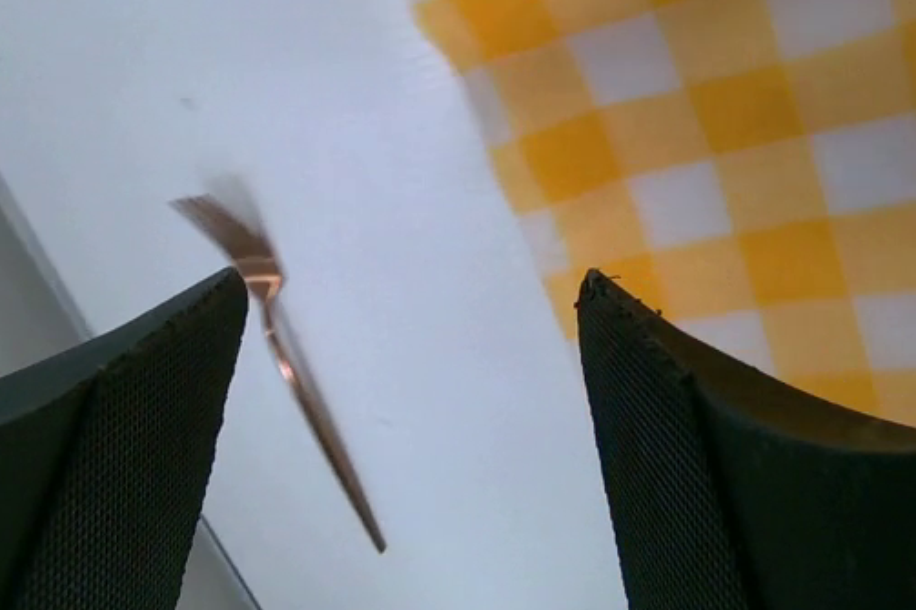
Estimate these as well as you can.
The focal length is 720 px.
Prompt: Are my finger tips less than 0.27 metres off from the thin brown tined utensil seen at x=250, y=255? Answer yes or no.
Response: yes

